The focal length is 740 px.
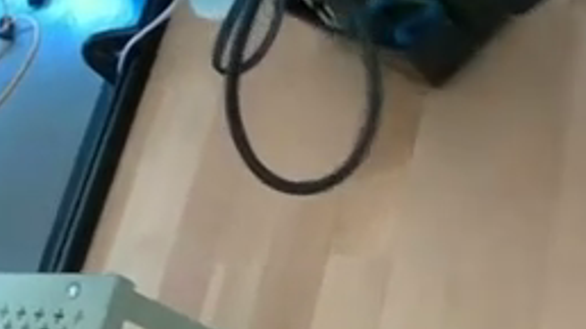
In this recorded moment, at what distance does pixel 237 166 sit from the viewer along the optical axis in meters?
0.57

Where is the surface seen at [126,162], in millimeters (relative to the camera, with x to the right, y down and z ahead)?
(-150, -2, 651)

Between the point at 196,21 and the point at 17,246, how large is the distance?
67.28 inches

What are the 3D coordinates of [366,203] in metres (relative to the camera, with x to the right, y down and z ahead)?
(0.047, 0.026, 0.485)

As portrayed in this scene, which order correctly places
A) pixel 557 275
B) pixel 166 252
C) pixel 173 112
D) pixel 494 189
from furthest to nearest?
pixel 173 112, pixel 166 252, pixel 494 189, pixel 557 275

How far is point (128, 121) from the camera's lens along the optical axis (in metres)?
0.67

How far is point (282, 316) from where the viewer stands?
1.556ft

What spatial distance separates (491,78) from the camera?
0.48 metres

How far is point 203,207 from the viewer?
0.57 metres

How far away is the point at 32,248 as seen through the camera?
6.981 ft

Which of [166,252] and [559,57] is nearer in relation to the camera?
[559,57]

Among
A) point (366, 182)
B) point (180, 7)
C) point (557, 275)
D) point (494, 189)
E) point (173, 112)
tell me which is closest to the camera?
point (557, 275)

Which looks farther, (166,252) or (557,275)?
(166,252)

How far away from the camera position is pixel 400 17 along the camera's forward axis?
1.486 ft

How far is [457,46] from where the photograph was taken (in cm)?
47.3

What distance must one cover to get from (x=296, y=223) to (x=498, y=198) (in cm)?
13.8

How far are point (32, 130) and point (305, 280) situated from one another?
2187 mm

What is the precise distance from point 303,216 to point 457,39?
150 millimetres

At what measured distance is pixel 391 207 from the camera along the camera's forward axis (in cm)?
47.3

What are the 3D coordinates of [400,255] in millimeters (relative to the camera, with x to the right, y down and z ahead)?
(65, 56, 451)

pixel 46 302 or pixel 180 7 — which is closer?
pixel 46 302

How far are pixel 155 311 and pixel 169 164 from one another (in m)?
0.26

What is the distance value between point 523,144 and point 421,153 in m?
0.06
